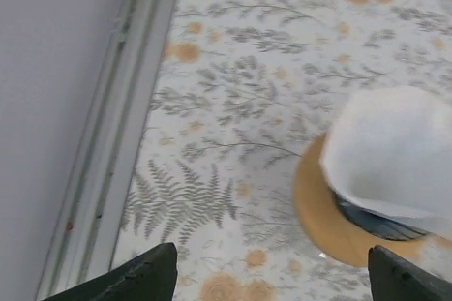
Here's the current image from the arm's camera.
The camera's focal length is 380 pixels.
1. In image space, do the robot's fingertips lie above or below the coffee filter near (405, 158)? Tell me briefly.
The robot's fingertips appear below the coffee filter near (405, 158) in the image.
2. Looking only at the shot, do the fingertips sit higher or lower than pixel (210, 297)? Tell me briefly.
The fingertips are higher in the shot.
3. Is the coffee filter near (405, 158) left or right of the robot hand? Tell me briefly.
Looks like right.
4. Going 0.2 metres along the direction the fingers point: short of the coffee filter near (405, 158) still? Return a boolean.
false
